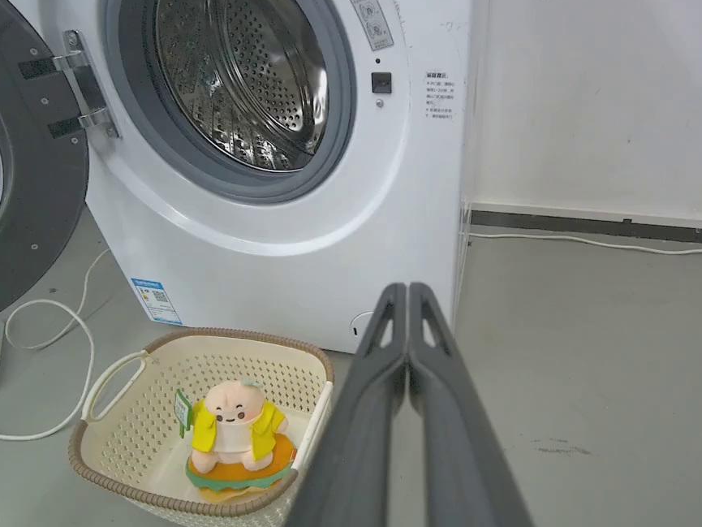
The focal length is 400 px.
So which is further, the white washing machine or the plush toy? The white washing machine.
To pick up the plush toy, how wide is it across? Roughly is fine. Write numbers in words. One hundred thirteen millimetres.
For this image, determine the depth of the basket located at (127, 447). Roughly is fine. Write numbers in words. Five hundred thirty-four millimetres.
